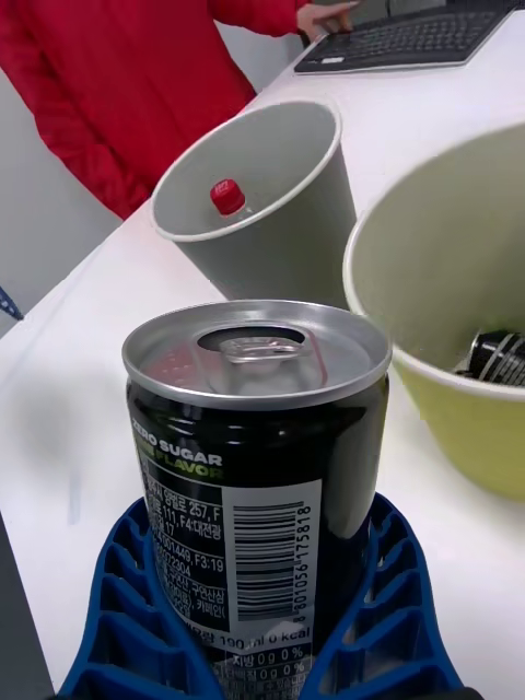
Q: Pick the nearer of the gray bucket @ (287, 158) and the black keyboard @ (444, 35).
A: The gray bucket
